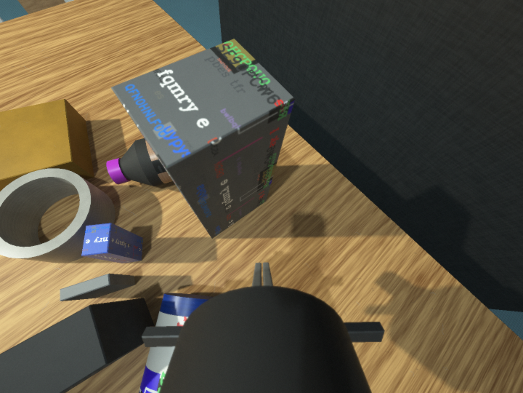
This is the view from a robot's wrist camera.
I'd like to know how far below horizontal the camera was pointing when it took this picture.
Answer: 67 degrees
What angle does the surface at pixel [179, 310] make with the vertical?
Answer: 80 degrees
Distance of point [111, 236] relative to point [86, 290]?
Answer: 2.0 inches
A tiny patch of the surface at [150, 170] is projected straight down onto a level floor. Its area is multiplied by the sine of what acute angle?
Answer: 37 degrees
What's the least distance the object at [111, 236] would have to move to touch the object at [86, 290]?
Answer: 0.6 inches
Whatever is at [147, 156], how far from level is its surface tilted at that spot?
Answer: 21 degrees
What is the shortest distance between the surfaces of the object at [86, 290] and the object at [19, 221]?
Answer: 1.6 inches
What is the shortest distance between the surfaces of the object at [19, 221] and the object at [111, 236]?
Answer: 0.8 inches
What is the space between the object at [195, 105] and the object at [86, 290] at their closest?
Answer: 3.7 inches
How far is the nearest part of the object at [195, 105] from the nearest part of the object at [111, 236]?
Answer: 2.6 inches
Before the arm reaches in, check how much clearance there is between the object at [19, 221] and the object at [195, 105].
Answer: 3.5 inches
